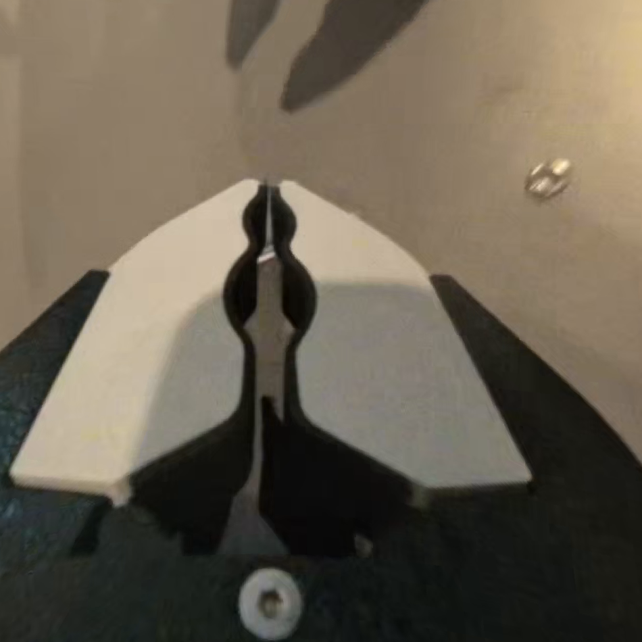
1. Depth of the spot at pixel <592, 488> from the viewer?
72 millimetres
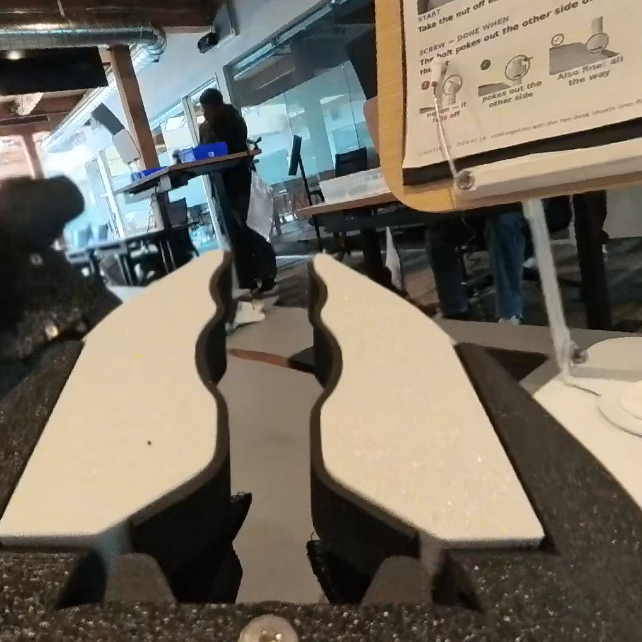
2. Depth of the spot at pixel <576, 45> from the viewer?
297 millimetres
